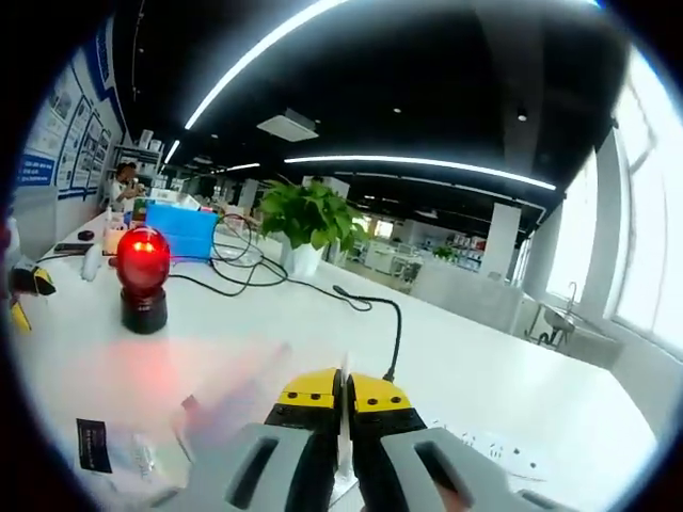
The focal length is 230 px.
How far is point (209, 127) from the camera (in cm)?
364.5
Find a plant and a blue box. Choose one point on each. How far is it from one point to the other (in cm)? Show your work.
Plant: at (314, 218), depth ≈ 63.7 cm
Blue box: at (186, 229), depth ≈ 47.7 cm
Offset in the image plane ≈ 33.5 cm
Depth offset = 63.7 − 47.7 = 16.0 cm
Straight-line distance = √(offset in the image plane² + depth offset²) = √(33.5² + 16.0²) = 37.1 cm
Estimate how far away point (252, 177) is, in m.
5.148
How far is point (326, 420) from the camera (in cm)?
6.3
